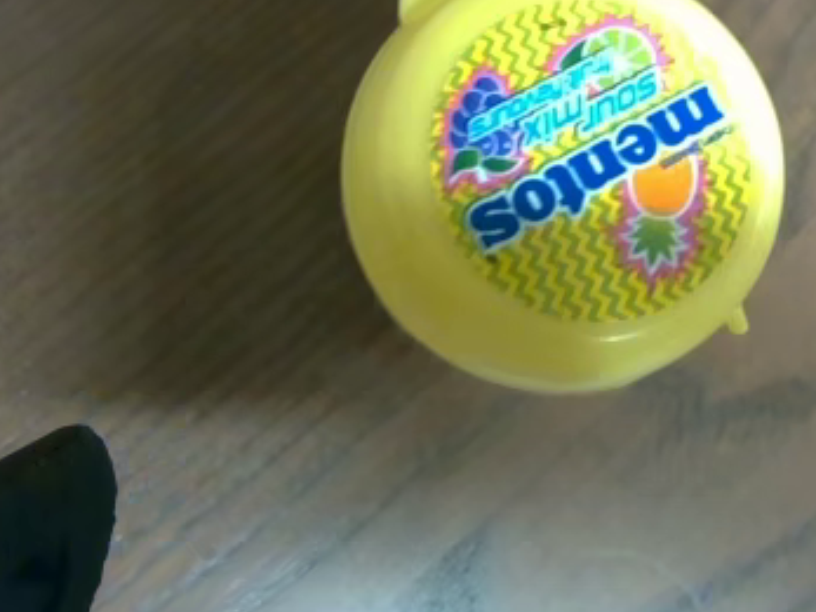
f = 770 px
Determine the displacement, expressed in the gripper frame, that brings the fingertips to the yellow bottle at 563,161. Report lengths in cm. Head 1.0 centimetres right, 4.0 centimetres up and 0.9 centimetres forward.
